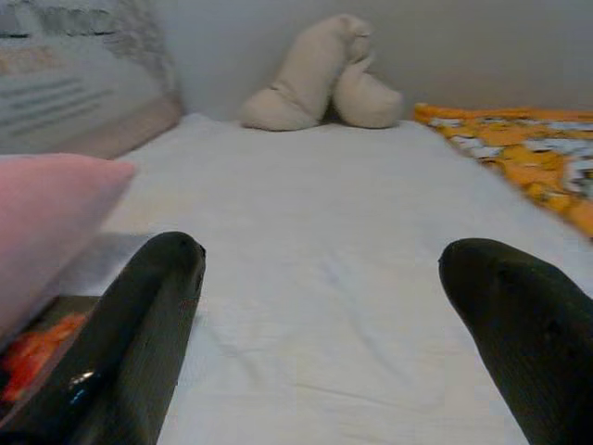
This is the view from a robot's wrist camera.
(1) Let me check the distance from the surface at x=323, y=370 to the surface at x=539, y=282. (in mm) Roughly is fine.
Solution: 258 mm
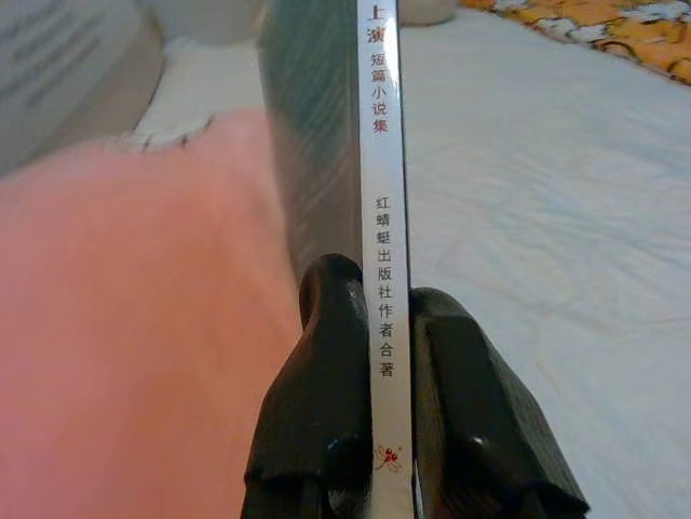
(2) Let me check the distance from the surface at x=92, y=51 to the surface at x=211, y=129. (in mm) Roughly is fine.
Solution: 512 mm
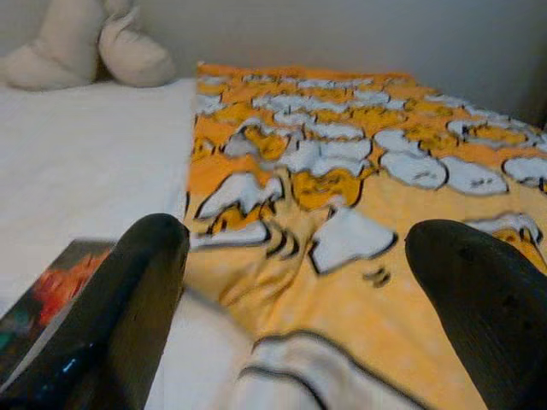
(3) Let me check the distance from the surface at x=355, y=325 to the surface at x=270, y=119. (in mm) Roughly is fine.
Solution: 588 mm
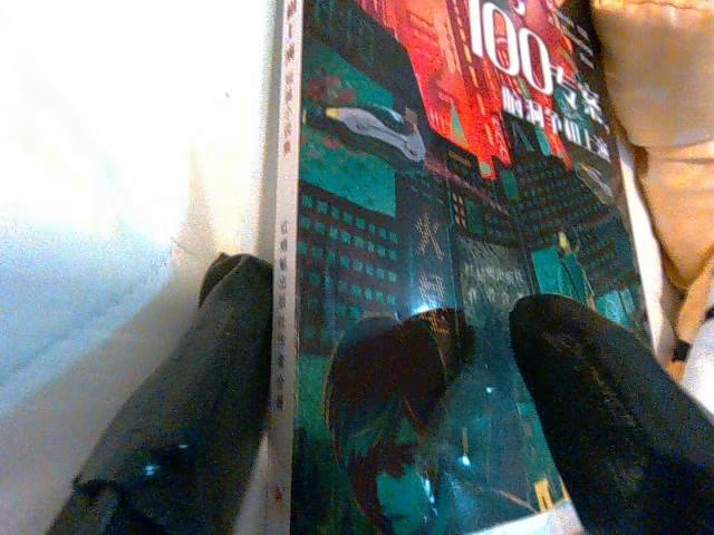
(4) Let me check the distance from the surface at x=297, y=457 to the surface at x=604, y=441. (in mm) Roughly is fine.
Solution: 47 mm
